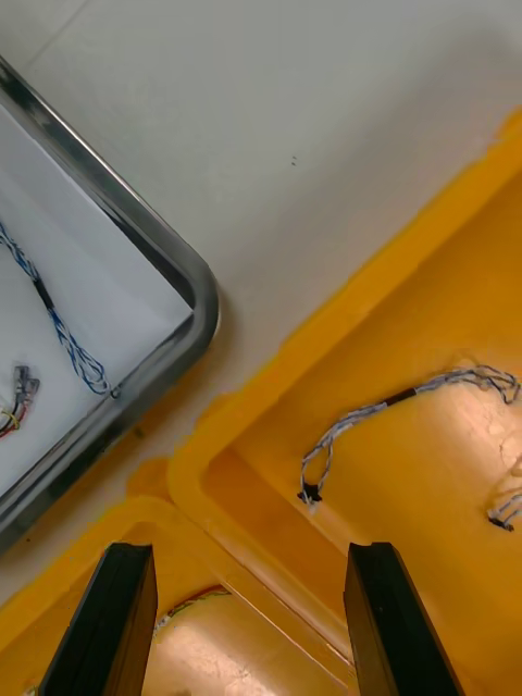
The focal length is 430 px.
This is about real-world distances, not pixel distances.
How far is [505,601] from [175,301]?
0.305 metres

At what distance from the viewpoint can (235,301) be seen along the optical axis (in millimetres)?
262

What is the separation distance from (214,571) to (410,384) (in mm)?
158

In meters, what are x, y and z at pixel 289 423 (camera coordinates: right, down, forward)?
(0.024, 0.048, 0.273)

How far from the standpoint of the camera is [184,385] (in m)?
0.271

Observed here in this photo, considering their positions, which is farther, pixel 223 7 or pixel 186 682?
pixel 186 682

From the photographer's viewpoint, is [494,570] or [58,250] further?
[494,570]

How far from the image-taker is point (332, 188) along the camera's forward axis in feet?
0.824

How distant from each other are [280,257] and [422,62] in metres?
0.134

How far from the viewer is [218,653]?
0.302 m

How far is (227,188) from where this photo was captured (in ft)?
0.823

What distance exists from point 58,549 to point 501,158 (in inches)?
13.47

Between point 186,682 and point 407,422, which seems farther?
point 186,682

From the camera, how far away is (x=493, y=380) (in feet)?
0.879

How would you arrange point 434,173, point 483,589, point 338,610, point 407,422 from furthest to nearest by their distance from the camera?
point 483,589, point 407,422, point 434,173, point 338,610

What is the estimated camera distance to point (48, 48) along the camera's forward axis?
23.7 cm

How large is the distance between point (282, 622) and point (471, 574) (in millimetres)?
151

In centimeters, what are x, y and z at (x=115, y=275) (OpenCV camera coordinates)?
(-8.1, -4.3, 25.6)

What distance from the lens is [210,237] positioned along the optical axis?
0.839 ft

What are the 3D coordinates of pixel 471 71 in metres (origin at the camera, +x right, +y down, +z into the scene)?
(0.124, -0.157, 0.240)

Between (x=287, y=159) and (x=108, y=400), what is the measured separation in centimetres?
18.1

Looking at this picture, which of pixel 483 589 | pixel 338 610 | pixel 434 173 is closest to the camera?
pixel 338 610

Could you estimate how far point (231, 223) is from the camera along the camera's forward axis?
0.835ft
